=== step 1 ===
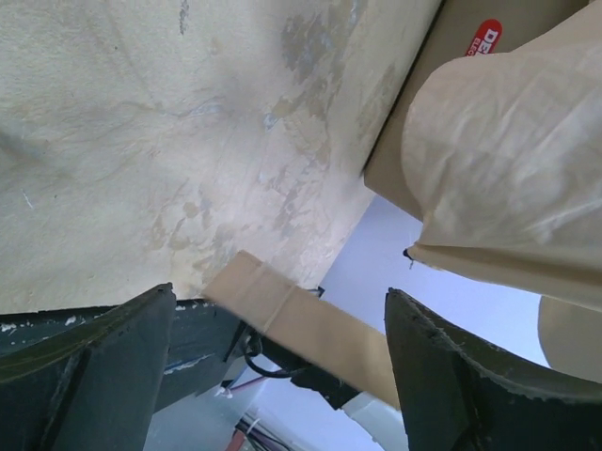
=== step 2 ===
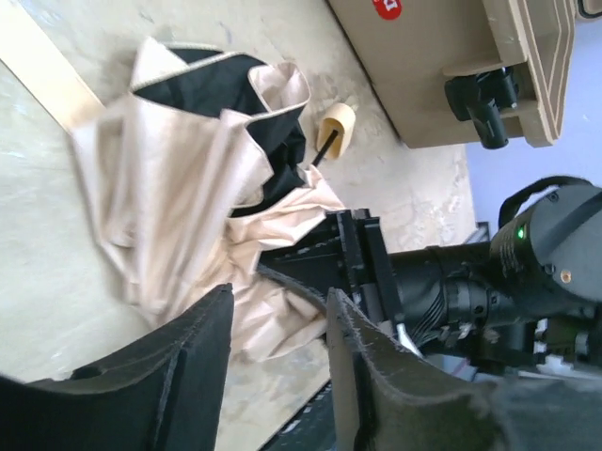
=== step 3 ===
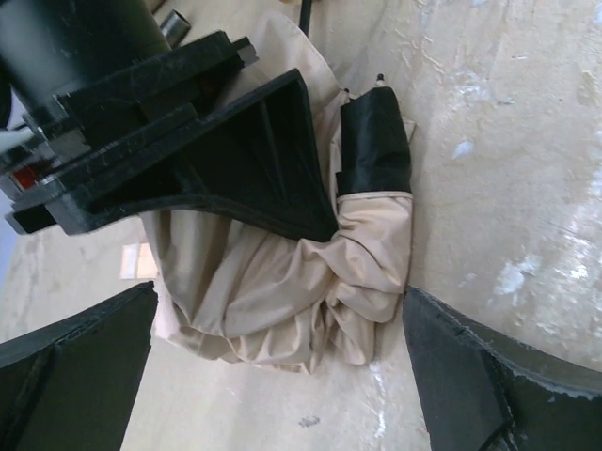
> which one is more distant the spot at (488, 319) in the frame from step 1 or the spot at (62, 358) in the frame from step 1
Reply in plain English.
That would be the spot at (488, 319) in the frame from step 1.
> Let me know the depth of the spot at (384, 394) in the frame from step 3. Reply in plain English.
Estimated at 178 millimeters.
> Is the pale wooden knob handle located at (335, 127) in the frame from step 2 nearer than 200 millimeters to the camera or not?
No.
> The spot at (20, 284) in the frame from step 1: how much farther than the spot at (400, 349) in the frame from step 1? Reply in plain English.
39 millimeters farther.
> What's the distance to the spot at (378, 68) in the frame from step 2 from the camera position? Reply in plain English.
Estimated at 449 millimeters.
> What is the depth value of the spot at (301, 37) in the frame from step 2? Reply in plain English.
The camera is 392 millimeters from the spot at (301, 37) in the frame from step 2.
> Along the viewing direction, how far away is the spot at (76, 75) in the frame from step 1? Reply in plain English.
Roughly 136 millimeters from the viewpoint.
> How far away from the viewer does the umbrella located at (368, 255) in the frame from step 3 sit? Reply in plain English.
Its depth is about 169 millimeters.
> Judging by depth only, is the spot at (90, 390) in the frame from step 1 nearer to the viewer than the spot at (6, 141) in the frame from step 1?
Yes.
